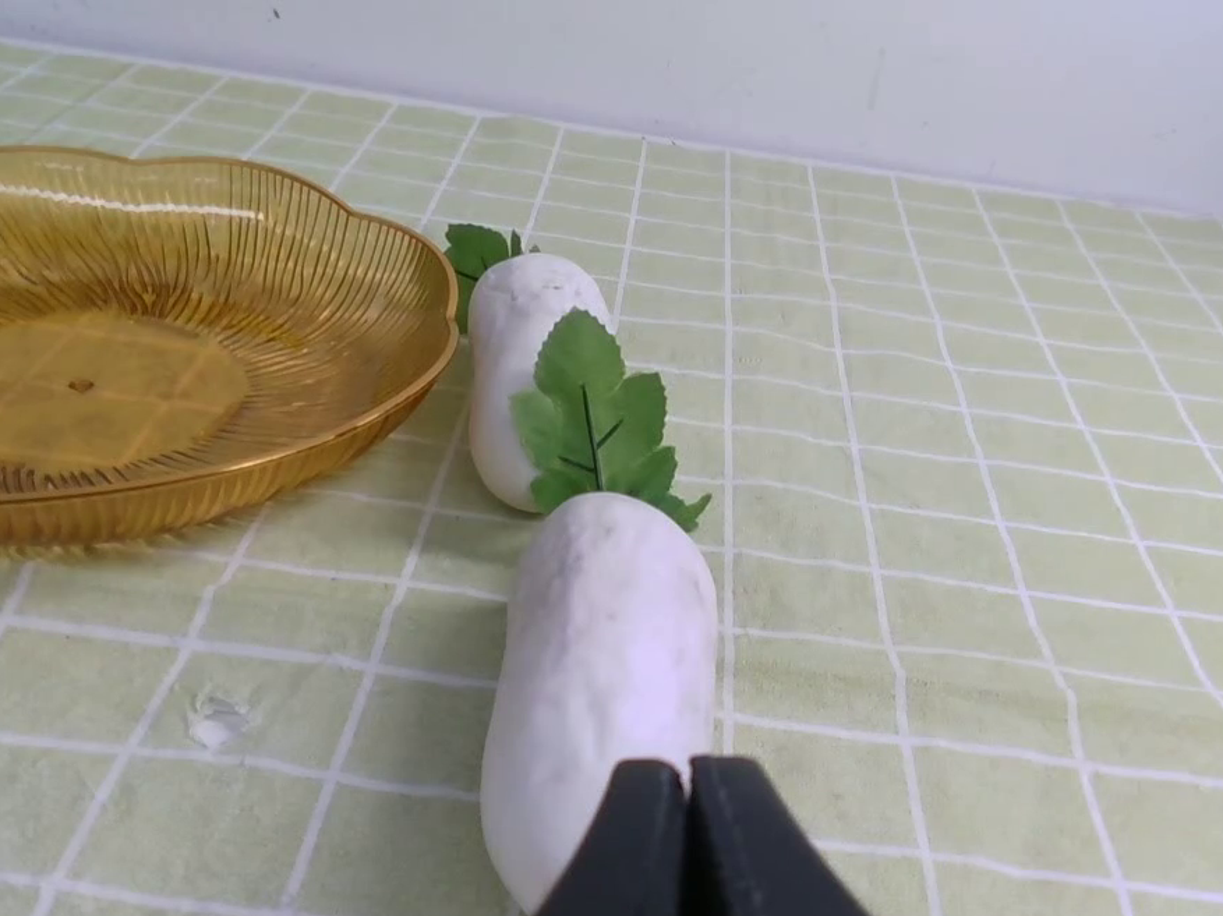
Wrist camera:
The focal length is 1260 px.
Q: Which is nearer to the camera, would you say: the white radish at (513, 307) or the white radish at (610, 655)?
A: white radish at (610, 655)
